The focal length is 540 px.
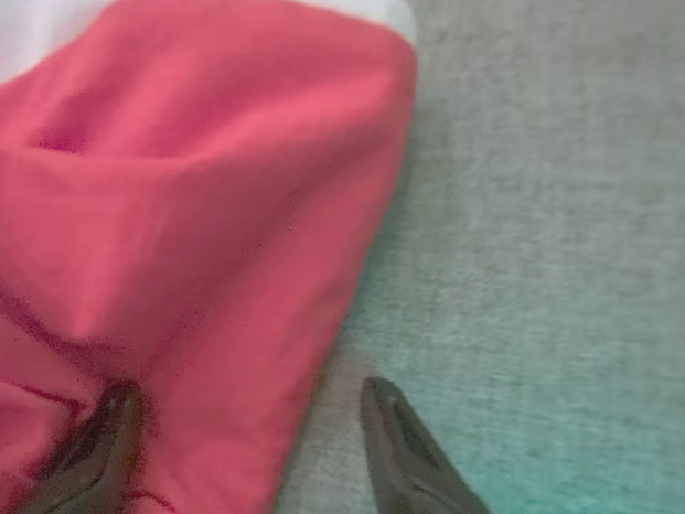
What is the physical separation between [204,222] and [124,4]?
4.3cm

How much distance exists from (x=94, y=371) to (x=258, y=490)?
0.037 metres

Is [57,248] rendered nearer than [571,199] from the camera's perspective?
Yes

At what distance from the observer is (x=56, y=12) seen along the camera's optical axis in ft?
0.340

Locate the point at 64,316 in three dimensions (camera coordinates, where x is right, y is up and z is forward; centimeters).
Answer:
(-4.5, -0.9, 8.2)

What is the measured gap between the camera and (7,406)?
7.9cm

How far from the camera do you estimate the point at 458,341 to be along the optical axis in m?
0.104

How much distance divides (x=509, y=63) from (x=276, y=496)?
10.1 cm

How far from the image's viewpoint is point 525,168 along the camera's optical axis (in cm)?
11.8

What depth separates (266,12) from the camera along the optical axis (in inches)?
3.93

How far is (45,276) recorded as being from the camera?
8.2 cm

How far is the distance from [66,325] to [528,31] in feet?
0.371

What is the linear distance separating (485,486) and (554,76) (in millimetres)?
84

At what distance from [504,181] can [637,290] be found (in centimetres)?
3.1

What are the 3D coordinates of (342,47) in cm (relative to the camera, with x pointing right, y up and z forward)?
(-0.1, 3.5, 10.1)

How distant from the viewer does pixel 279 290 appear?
3.77 inches

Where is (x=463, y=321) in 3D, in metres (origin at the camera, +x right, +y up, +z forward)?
(0.022, -0.012, 0.106)

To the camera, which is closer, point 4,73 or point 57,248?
point 57,248

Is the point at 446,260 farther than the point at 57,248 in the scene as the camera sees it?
Yes

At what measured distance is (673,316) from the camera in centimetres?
10.2

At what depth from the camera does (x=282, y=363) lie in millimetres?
95
